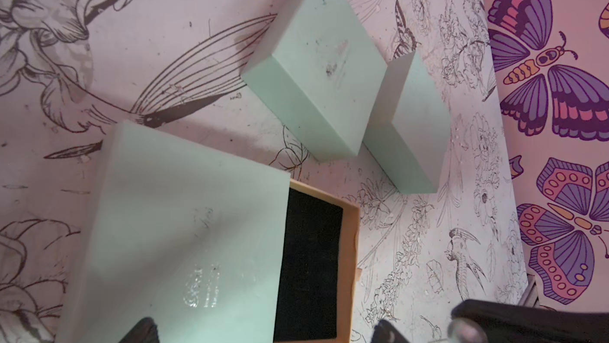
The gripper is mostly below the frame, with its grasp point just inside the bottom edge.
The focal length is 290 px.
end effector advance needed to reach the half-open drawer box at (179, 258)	3.2 cm
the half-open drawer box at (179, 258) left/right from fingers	3.7 cm to the left
